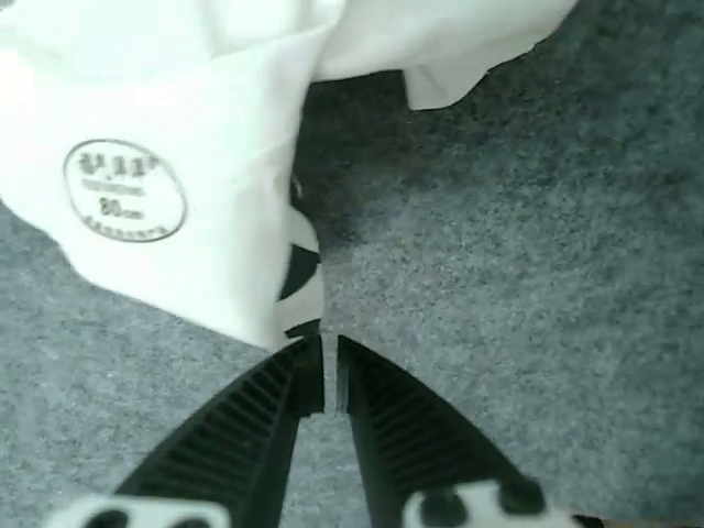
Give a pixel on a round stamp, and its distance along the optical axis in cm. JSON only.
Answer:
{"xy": [123, 189], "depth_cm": 10.3}

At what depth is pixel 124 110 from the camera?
0.098 metres

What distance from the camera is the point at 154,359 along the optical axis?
0.203m

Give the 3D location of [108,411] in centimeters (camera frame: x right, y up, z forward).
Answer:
(-10.3, -6.2, 21.2)

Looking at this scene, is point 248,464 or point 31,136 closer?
point 248,464

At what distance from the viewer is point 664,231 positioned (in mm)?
182

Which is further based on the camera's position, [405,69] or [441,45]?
[405,69]

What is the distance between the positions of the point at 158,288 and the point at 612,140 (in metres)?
0.151

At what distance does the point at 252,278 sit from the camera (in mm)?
107

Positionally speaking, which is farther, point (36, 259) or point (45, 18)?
point (36, 259)

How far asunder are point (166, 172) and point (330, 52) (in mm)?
43

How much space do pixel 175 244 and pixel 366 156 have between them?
0.085 m

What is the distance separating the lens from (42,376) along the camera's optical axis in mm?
205

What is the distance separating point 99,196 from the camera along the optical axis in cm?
10.6

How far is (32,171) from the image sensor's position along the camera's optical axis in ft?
0.372

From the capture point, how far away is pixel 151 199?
0.333ft

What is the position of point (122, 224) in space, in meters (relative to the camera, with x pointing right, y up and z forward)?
(-0.049, 0.009, 0.107)

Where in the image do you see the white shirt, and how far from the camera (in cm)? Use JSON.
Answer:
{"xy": [220, 100], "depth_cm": 9.5}
